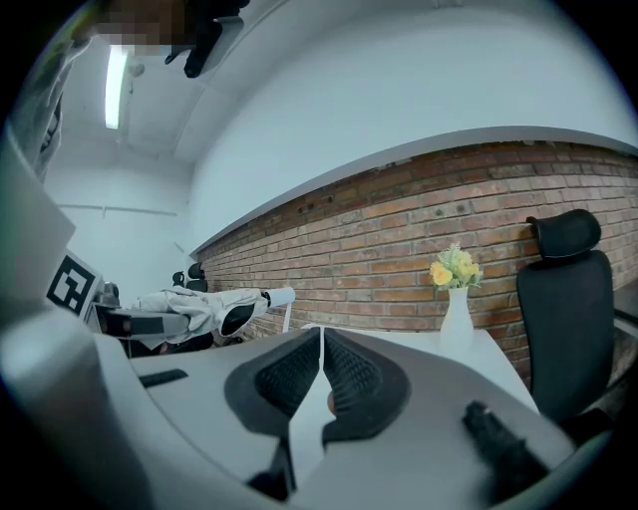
sensor-to-umbrella seen at (204, 310) distance (centimetres) = 16.5
nearer to lens (point (420, 190) / point (180, 264)) = point (420, 190)
point (292, 325) observed depth (centimetres) = 89.0
